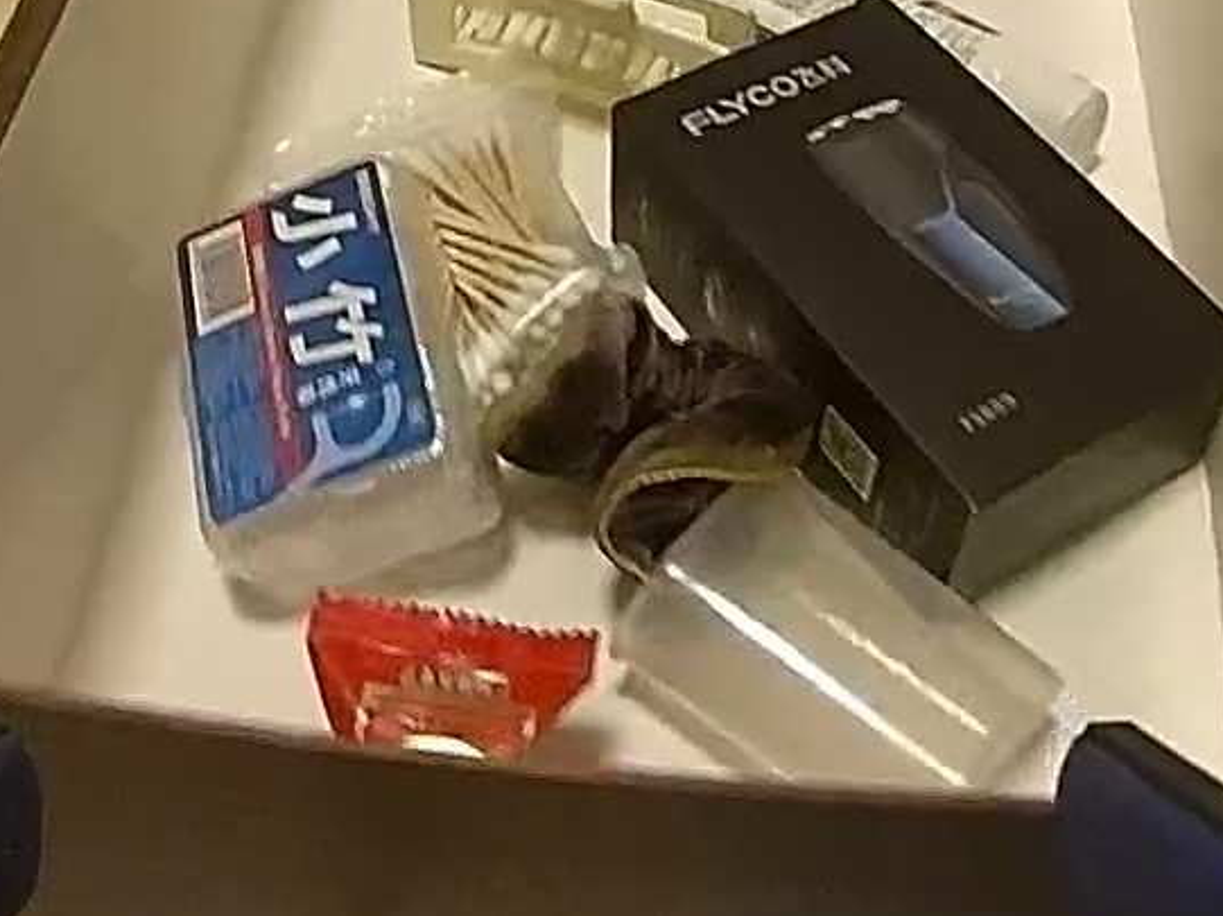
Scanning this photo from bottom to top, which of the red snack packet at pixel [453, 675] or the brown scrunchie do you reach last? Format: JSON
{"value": "the brown scrunchie"}
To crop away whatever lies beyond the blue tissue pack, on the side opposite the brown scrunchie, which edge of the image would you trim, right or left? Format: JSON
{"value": "left"}
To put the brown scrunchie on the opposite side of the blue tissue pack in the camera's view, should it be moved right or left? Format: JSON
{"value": "left"}
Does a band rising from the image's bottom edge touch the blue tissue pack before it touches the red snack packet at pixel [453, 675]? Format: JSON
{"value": "no"}
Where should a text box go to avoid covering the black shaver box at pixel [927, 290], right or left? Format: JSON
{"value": "left"}
